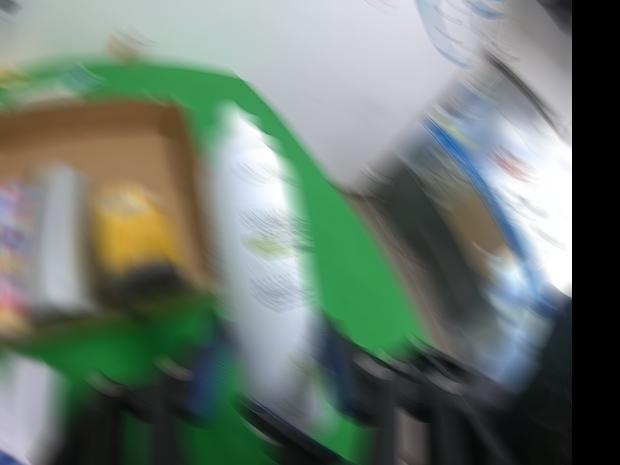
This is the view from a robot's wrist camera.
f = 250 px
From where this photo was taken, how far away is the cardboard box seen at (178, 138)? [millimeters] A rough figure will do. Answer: 373
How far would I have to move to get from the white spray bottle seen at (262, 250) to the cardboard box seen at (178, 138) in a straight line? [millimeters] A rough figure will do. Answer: 368
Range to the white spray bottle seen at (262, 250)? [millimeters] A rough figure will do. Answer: 97
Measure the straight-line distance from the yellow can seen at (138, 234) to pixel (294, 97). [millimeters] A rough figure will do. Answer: 1240
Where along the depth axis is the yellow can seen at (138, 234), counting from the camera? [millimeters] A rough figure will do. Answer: 183
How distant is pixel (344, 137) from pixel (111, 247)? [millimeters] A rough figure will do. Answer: 1791
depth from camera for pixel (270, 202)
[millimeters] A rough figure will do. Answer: 103
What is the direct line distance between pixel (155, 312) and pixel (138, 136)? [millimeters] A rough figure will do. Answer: 320
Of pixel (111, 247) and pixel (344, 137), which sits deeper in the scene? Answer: pixel (344, 137)
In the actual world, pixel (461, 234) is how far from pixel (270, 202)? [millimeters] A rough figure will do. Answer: 2543
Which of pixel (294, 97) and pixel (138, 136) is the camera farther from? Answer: pixel (294, 97)
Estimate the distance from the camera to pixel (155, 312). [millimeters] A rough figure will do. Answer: 206
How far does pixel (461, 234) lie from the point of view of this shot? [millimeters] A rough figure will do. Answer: 1967
